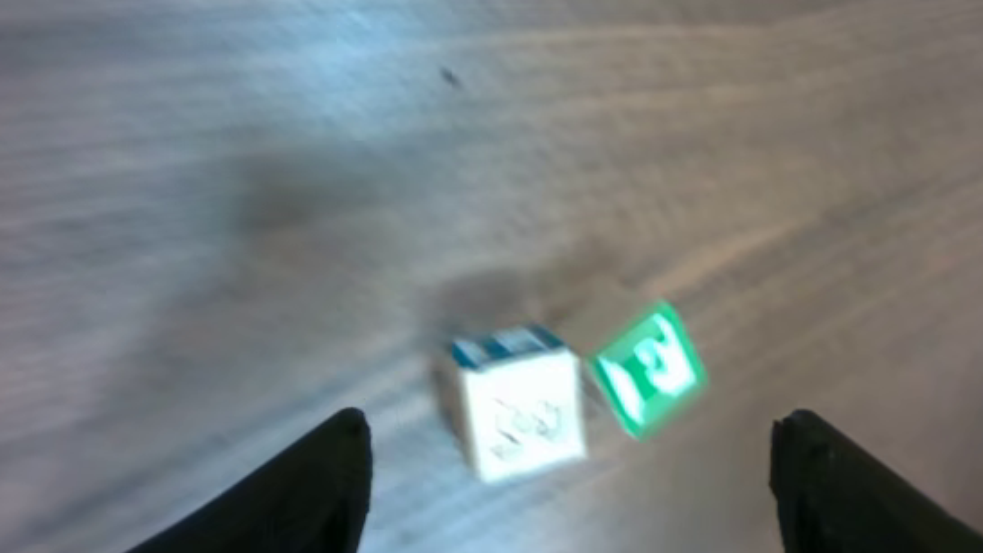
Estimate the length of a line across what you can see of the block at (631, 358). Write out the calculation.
Physical size: about 2.9 cm
Opposite edges: (598, 383), (680, 324)
Size in pixels = sqrt((680 - 598)^2 + (383 - 324)^2) = 101 px
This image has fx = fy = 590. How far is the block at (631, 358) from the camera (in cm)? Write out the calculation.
Depth = focal length * physical size / size in pixels = 590 * 2.9 / 101 = 16.9 cm
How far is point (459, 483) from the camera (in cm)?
17.8
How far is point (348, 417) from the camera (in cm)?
8.8
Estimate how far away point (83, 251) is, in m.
0.14
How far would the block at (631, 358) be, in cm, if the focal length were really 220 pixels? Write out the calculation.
Depth = focal length * physical size / size in pixels = 220 * 2.9 / 101 = 6.3 cm
